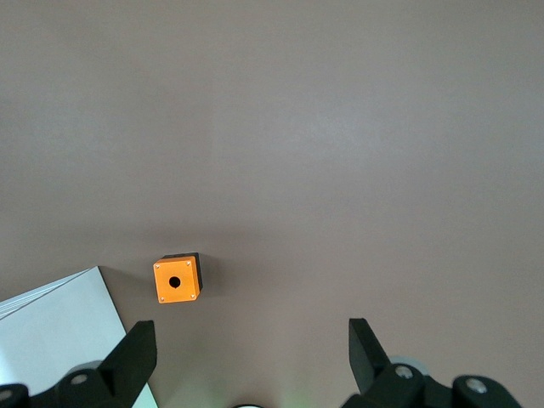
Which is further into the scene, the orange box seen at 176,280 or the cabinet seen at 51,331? The orange box is farther.
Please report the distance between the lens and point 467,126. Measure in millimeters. It's 635 mm away.
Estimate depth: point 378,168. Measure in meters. Close to 0.645 m.
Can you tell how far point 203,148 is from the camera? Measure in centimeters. Looks like 64.4 cm.
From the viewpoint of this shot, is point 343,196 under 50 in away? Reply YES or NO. YES
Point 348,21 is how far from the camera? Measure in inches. Roughly 24.2 in.
